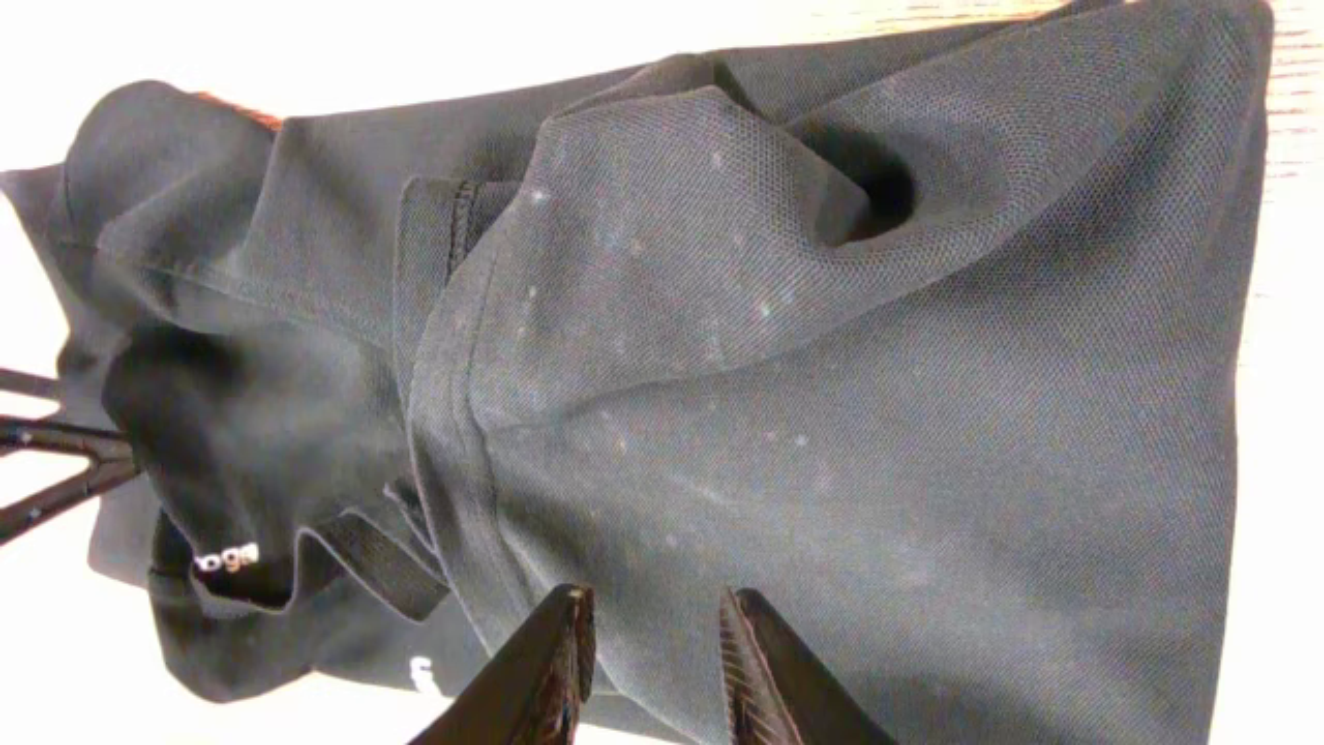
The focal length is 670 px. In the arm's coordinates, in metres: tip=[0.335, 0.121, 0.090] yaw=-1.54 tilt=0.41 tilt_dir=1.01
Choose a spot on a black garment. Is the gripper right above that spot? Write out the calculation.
Black garment: at (811, 363)
Spot straight below the gripper: (762, 454)
Offset right in the image ≈ 0.011 m
Offset up in the image ≈ 0.023 m
Image right, in the arm's axes = (cos(yaw), sin(yaw)) = (cos(-1.54), sin(-1.54)) = (0.031, -1.000)
Image up, in the arm's axes = (-sin(yaw), cos(yaw)) = (1.000, 0.031)
Move = offset right · image right + offset up · image up = 0.011 · (0.031, -1.000) + 0.023 · (1.000, 0.031) = (0.023, -0.010) m
Target = tip + move = (0.335, 0.121) + (0.023, -0.010) = (0.358, 0.111) m
Length of the move = √(0.023² + (-0.010)²) = 0.025 m
Lined up (within 0.02 m)? 0.025 ≥ 0.02, so no
